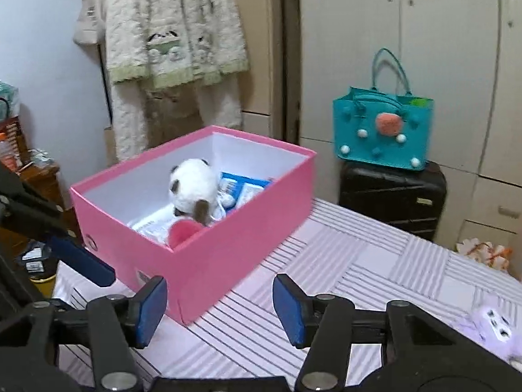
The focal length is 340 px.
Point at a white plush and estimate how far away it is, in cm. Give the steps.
Pixel: (194, 182)
Edges: (170, 191), (217, 191)
Size in pixels = 217 - 170 = 47 px
Actual size ≈ 6.7 cm
Distance = focal length * actual size / size in pixels = 340 * 6.7 / 47 = 48.5 cm
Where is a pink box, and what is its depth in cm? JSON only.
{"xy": [217, 258], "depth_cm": 34.4}
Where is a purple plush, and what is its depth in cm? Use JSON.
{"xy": [485, 326], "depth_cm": 26.7}
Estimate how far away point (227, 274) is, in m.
0.377
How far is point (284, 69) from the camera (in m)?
1.315
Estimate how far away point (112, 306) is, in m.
0.097
